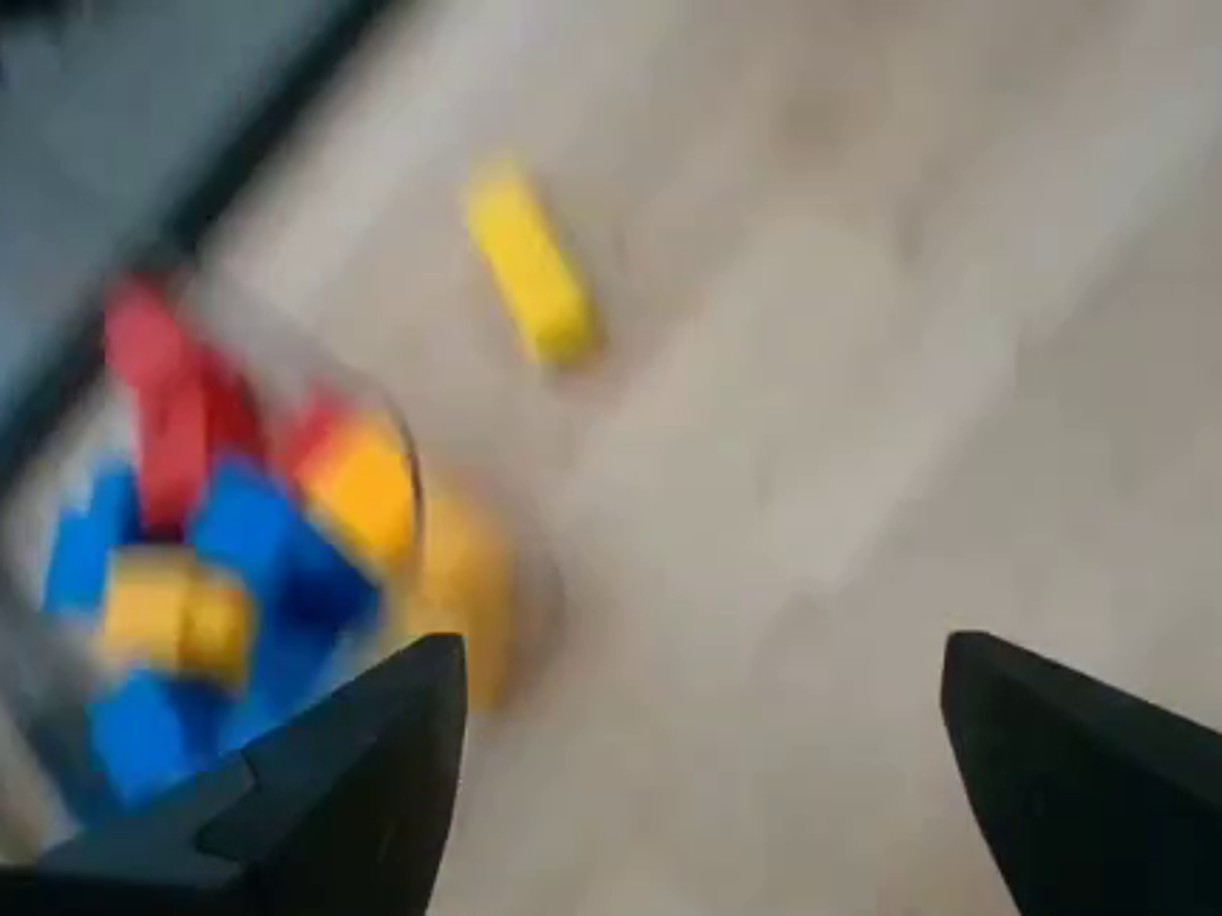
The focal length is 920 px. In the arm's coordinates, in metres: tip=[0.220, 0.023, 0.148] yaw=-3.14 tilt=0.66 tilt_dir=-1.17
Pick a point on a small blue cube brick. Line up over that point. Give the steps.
Small blue cube brick: at (160, 718)
Where the gripper would land: (818, 722)
Gap right in the image ≈ -0.206 m
Gap up in the image ≈ 0.002 m
Image right, in the arm's axes = (cos(yaw), sin(yaw)) = (cos(-3.14), sin(-3.14)) = (-1.000, -0.002)
Image up, in the arm's axes = (-sin(yaw), cos(yaw)) = (0.002, -1.000)
Move = gap right × image right + gap up × image up = -0.206 × (-1.000, -0.002) + 0.002 × (0.002, -1.000) = (0.206, -0.002) m
Target = tip + move = (0.220, 0.023) + (0.206, -0.002) = (0.426, 0.021) m
Distance to move = √(0.206² + (-0.002)²) = 0.206 m
Lined up already (within 0.02 m)? 0.206 ≥ 0.02, so no
